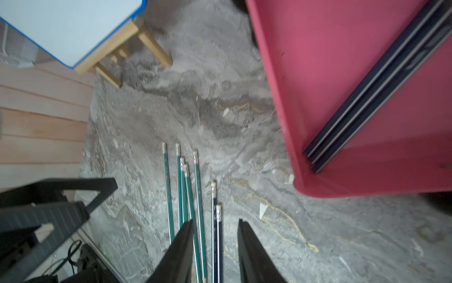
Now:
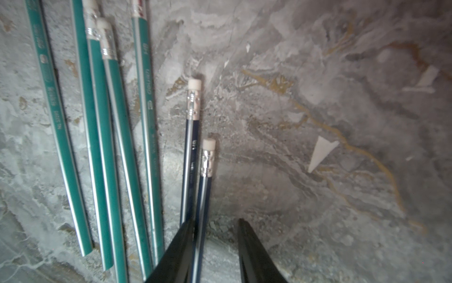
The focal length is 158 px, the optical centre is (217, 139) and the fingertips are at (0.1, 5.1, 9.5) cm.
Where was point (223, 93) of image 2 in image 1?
[224, 186]
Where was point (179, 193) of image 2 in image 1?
[210, 230]
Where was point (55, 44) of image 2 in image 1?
[170, 170]
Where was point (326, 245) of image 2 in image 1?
[276, 259]
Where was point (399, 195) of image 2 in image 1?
[299, 230]
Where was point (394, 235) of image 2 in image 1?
[305, 253]
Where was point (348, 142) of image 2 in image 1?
[271, 205]
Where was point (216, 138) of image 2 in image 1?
[222, 204]
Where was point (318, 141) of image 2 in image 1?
[260, 205]
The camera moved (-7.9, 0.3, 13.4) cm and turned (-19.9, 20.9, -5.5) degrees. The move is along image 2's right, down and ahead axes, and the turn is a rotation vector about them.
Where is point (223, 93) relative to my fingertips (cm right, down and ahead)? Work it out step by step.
Match in image 1: (224, 186)
Lens distortion: small
Corrected for the turn = (224, 186) rotated by (19.9, -20.9, 5.5) degrees = (163, 128)
Shift in x = 163 - 223 = -60 px
Pixels from centre = 163 - 217 = -54 px
Depth = (focal length × move right - pixels from centre × move ahead) / shift = (158 × (-7.9) - (-54) × 13.4) / (-60) = (-1248.2 - (-723.6)) / (-60) = -524.6 / (-60) = 8.7 cm
Right of the camera ≈ 0.4 cm
Down from the camera ≈ -2.4 cm
From the fingertips = (right, down, depth) - fingertips = (0.4, -2.4, 8.7) - (0.1, 5.1, 9.5) = (0.3, -7.5, -0.8) cm
If I closed now, would that point be between the fingertips? no
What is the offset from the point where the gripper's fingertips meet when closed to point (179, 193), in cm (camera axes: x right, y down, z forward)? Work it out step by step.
Match in image 1: (210, 230)
Lens distortion: small
Corrected for the turn = (210, 230) rotated by (19.9, -20.9, 5.5) degrees = (147, 168)
Shift in x = 147 - 179 = -32 px
Pixels from centre = 147 - 217 = -70 px
Depth = (focal length × move right - pixels from centre × move ahead) / shift = (158 × (-7.9) - (-70) × 13.4) / (-32) = (-1248.2 - (-938)) / (-32) = -310.2 / (-32) = 9.7 cm
Right of the camera ≈ -2.3 cm
Down from the camera ≈ 3.1 cm
From the fingertips = (right, down, depth) - fingertips = (-2.3, 3.1, 9.7) - (0.1, 5.1, 9.5) = (-2.4, -2.0, 0.2) cm
If I closed now, would that point be between the fingertips? maybe
